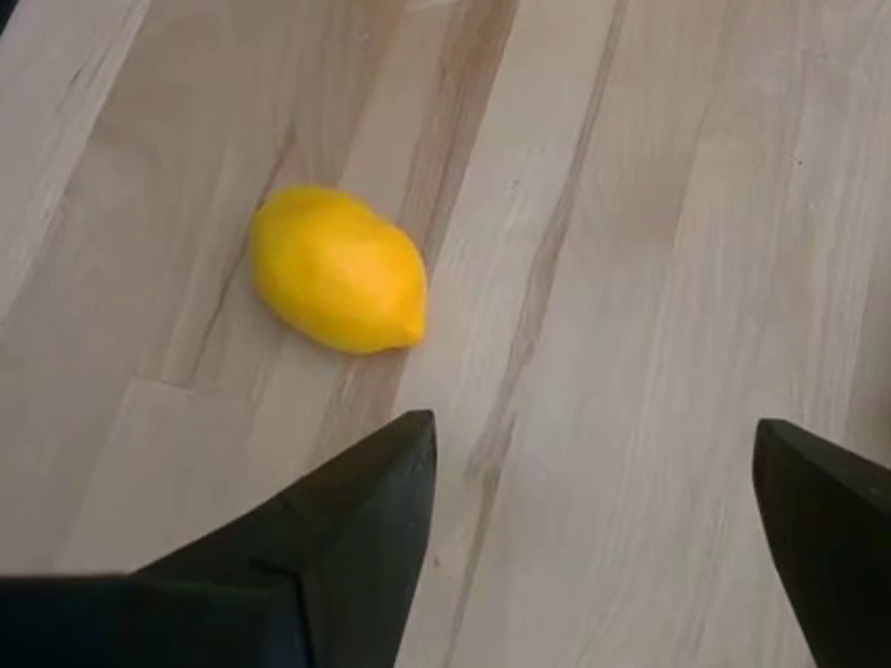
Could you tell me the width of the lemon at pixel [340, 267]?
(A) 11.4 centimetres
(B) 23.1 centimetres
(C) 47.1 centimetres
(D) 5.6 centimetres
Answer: (D) 5.6 centimetres
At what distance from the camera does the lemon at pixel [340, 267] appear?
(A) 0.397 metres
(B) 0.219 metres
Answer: (B) 0.219 metres
